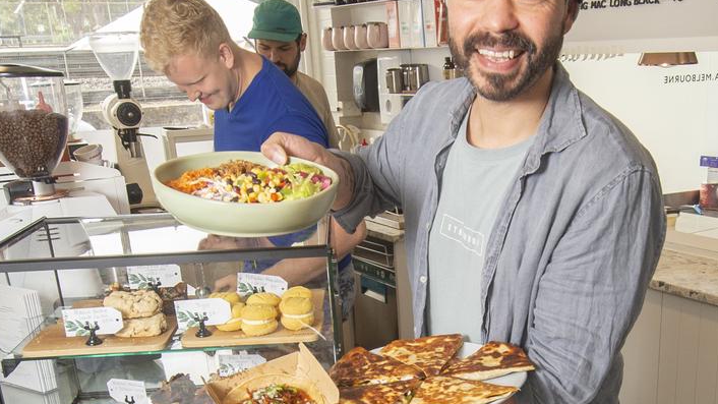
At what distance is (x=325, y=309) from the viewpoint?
4.99 feet

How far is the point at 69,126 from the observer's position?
234 cm

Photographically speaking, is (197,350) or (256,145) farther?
(256,145)

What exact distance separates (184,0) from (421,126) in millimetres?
1118

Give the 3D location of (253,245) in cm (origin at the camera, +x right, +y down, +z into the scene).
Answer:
(-23, 10, 151)

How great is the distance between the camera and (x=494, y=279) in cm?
134

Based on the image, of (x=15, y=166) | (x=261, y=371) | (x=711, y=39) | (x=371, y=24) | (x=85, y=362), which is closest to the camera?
(x=261, y=371)

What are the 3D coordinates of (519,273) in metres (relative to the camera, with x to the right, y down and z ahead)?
(0.31, 0.14, 1.30)

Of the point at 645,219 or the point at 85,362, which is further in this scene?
the point at 85,362

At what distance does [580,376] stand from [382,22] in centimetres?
413

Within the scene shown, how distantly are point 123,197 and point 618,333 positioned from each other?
1.78 meters

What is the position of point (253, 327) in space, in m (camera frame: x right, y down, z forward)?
(-0.23, 0.27, 1.50)

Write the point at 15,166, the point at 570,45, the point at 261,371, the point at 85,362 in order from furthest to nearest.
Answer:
the point at 570,45, the point at 15,166, the point at 85,362, the point at 261,371

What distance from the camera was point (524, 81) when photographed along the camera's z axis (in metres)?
1.27

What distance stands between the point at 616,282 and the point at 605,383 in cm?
29

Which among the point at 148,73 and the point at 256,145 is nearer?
the point at 256,145

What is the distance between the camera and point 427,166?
1.54 metres

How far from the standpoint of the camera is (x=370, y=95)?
5371 millimetres

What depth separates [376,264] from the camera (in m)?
4.21

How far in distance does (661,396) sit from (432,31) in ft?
8.83

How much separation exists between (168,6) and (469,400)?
173 centimetres

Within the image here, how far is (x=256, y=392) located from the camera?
4.36ft

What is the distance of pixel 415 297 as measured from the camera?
1574 mm
